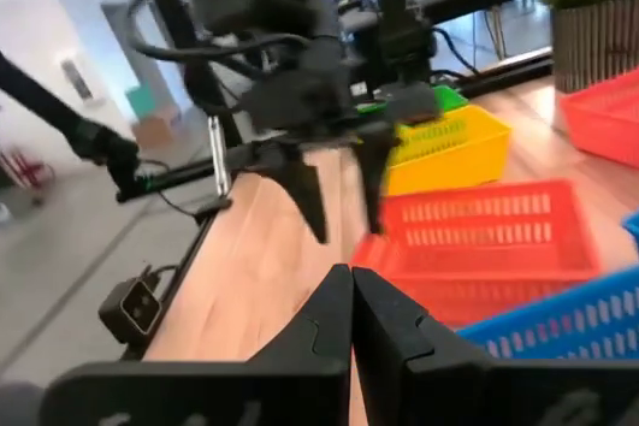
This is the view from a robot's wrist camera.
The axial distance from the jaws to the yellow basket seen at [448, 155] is 29 cm.
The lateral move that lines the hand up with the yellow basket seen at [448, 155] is 12 cm to the right.
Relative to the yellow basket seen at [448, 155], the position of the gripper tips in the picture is lower.
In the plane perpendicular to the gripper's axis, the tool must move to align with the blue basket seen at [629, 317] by 14 cm to the right and 6 cm down.
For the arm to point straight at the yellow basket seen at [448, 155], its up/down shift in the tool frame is 3 cm down.
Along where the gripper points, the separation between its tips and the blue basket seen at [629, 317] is 6 cm.
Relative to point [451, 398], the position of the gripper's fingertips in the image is higher.
